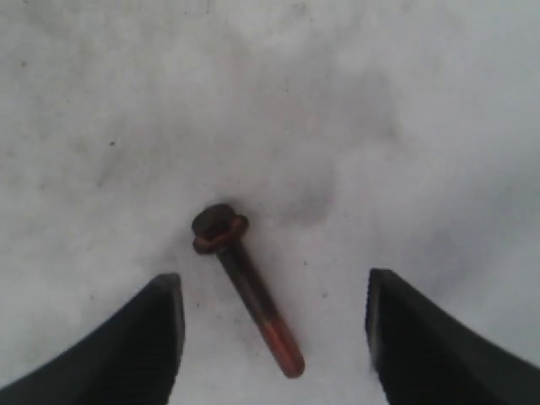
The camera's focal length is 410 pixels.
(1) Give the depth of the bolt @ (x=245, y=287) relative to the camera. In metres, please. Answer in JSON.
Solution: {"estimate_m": 0.148}
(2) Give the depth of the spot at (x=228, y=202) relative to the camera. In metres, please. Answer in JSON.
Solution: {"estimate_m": 0.149}
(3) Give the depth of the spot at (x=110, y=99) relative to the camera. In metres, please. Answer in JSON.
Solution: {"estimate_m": 0.132}
